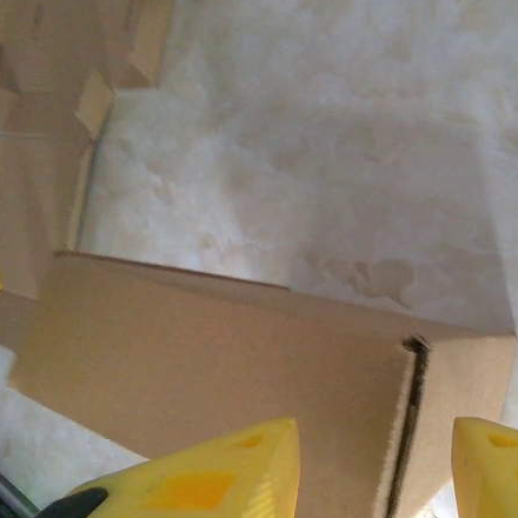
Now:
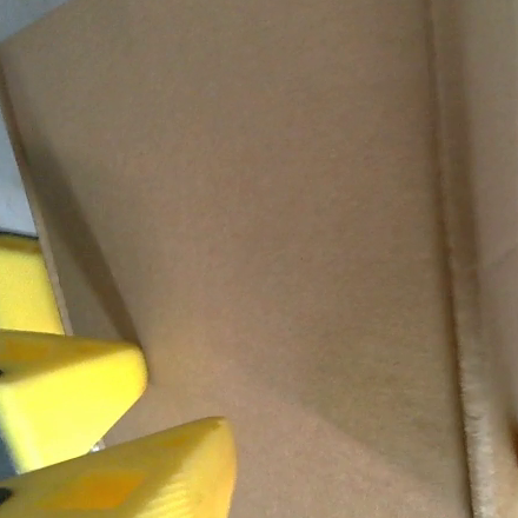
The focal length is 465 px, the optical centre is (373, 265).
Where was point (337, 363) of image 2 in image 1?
out of view
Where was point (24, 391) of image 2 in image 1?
out of view
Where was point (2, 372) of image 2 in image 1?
out of view
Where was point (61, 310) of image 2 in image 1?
out of view
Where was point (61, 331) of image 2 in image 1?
out of view
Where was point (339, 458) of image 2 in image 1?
out of view
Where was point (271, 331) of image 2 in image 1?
out of view
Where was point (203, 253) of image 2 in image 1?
out of view
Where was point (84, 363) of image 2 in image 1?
out of view
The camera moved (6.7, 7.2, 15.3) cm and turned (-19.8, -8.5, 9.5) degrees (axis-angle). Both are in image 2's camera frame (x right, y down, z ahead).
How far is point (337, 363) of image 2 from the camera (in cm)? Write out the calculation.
Same point in image 1: out of view, so can't triangulate
Estimated depth ≈ 9.9 cm
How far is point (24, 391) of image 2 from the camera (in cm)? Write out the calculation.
Same point in image 1: out of view, so can't triangulate
Estimated depth ≈ 10.4 cm
